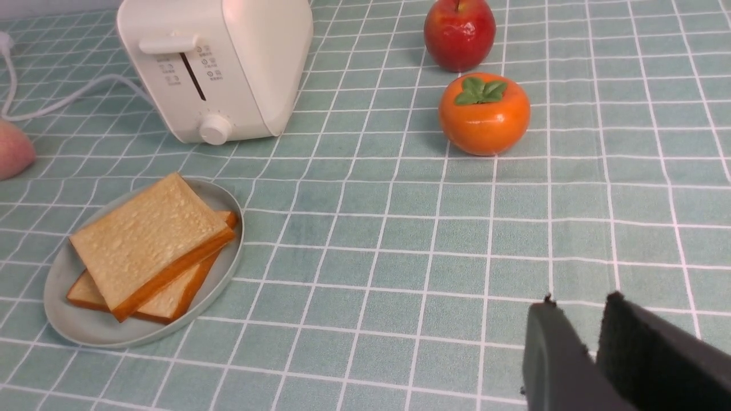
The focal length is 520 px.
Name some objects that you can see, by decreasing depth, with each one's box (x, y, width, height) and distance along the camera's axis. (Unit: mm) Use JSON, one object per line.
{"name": "pink fruit", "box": [0, 119, 36, 62], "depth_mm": 610}
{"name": "red apple", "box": [424, 0, 72, 72], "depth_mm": 557}
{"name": "white toaster", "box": [116, 0, 198, 145], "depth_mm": 495}
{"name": "orange persimmon", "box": [438, 72, 93, 84], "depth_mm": 465}
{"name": "toasted bread slice", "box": [70, 172, 165, 151], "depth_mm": 445}
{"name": "gray plate", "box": [43, 178, 201, 170], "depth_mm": 442}
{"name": "toasted bread slice", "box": [67, 212, 171, 113], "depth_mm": 432}

